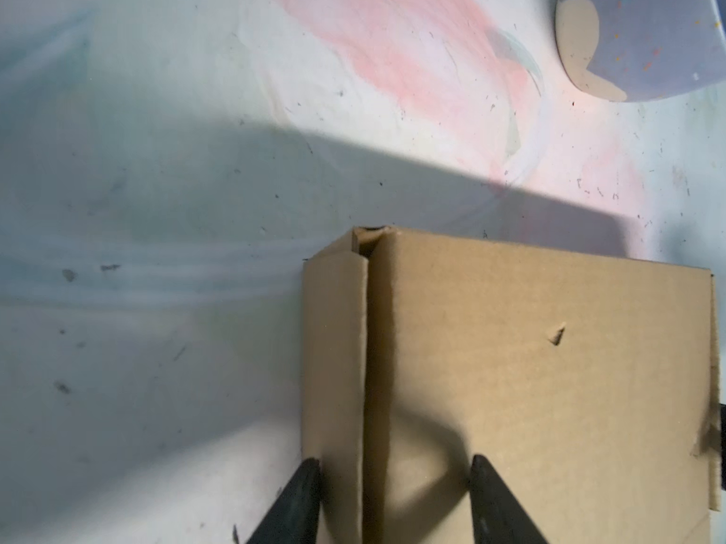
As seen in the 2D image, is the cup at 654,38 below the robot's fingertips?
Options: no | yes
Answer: no
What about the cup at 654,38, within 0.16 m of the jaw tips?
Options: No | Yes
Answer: No
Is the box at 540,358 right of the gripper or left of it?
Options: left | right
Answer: right
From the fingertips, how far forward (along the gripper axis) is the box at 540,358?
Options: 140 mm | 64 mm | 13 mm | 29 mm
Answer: 29 mm
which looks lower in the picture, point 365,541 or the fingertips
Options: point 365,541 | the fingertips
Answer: point 365,541
